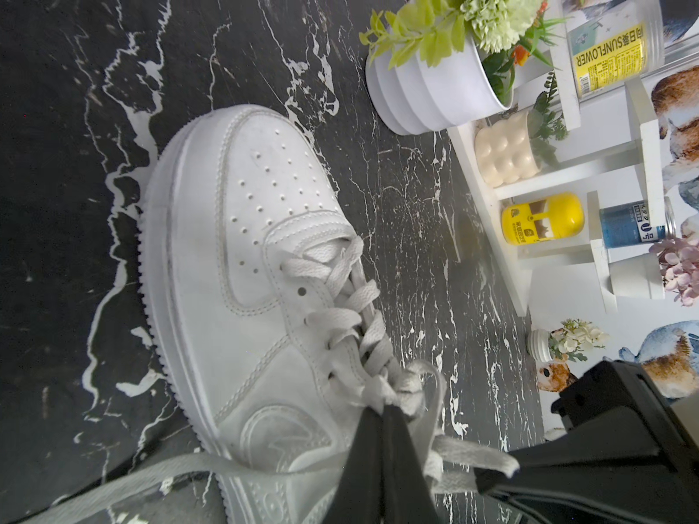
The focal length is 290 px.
Operator: Looking through the back of a transparency of this image, is the yellow can @ x=548, y=219 on the right or left of the sneaker @ x=278, y=359?
Robot: left
Operator: Is it false that the sneaker @ x=278, y=359 is closer to the camera than the yellow can @ x=548, y=219?
Robot: no
Operator: If the image were flipped left-to-right, on which side of the blue can @ x=624, y=221 would the sneaker @ x=278, y=359 be, left or right?
Robot: right
Operator: Suppose the arm on whichever side of the frame is closer handles the blue can @ x=624, y=221. Is that the left-side arm?
Robot: no
Operator: With scissors working up from the picture's bottom, which of the blue can @ x=624, y=221 or the sneaker @ x=278, y=359 do they reach first?
Robot: the sneaker
Operator: Suppose the yellow can @ x=548, y=219 and the sneaker @ x=278, y=359 were aligned directly in front of the lens, one behind the other. Which would be hidden, the sneaker @ x=278, y=359 or the yellow can @ x=548, y=219?
Robot: the yellow can
